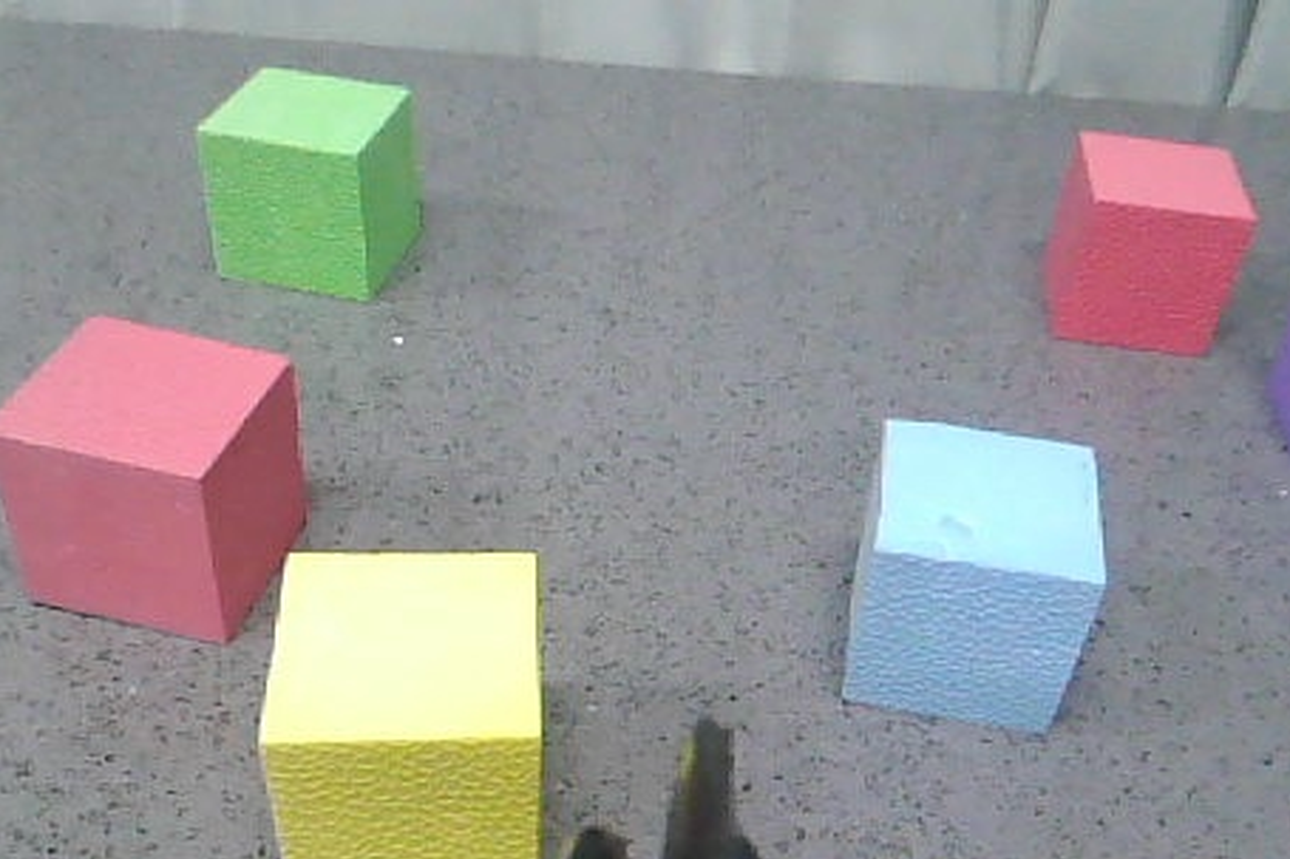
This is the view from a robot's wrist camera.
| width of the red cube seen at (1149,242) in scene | 7.5 cm. |
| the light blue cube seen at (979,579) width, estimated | 6.2 cm. |
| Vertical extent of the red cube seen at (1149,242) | 6.0 cm. |
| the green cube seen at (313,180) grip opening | 8.7 cm. |
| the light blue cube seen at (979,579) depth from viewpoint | 36.2 cm. |
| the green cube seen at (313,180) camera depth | 50.3 cm. |
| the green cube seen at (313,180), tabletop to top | 6.1 cm. |
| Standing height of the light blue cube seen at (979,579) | 5.9 cm. |
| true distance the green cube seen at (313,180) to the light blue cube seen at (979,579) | 29.3 cm. |
